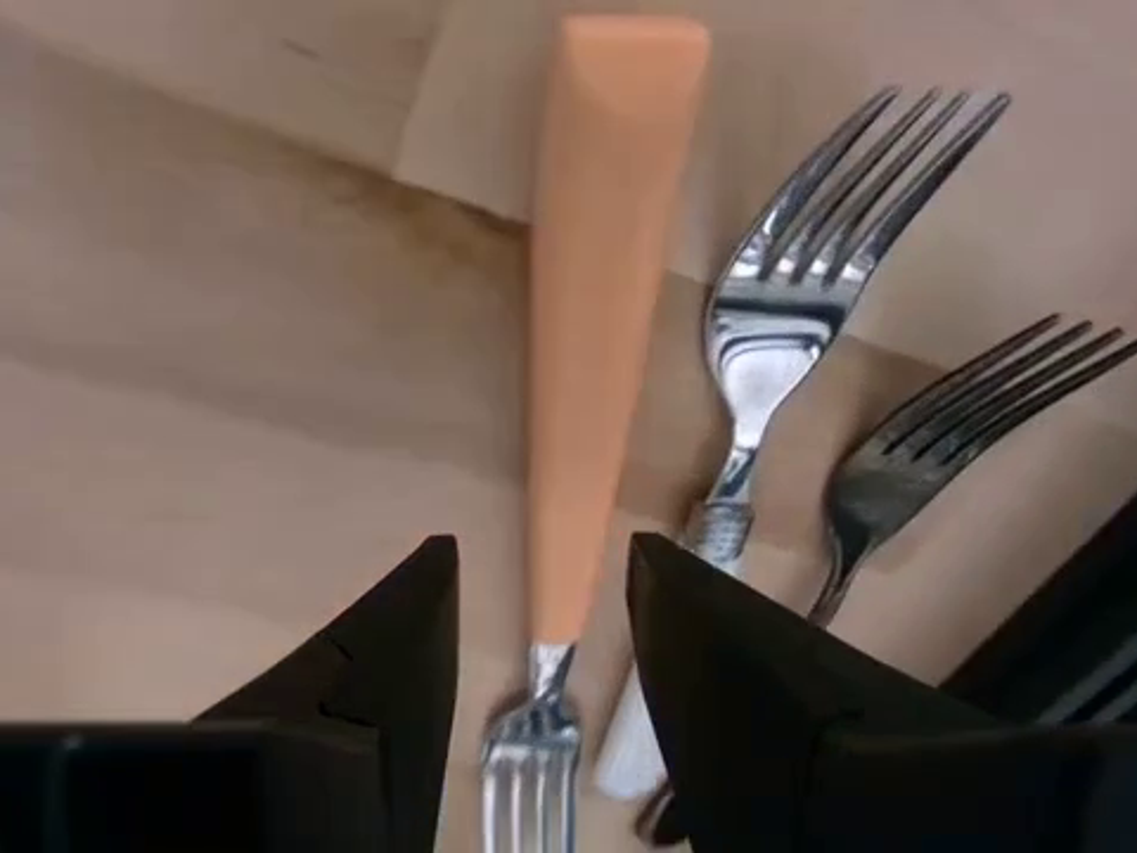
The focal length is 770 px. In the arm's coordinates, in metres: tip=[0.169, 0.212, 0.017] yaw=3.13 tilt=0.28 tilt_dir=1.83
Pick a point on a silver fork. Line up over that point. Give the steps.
Silver fork: at (1036, 368)
Where the gripper would land: (531, 456)
Gap right in the image ≈ 0.088 m
Gap up in the image ≈ 0.011 m
Image right, in the arm's axes = (cos(yaw), sin(yaw)) = (cos(3.13), sin(3.13)) = (-1.000, 0.012)
Image up, in the arm's axes = (-sin(yaw), cos(yaw)) = (-0.012, -1.000)
Move = gap right × image right + gap up × image up = 0.088 × (-1.000, 0.012) + 0.011 × (-0.012, -1.000) = (-0.088, -0.010) m
Goal = tip + move = (0.169, 0.212) + (-0.088, -0.010) = (0.081, 0.202) m
Distance to move = √((-0.088)² + (-0.010)²) = 0.089 m
Lined up before the move (within 0.02 m)? 0.089 ≥ 0.02, so no
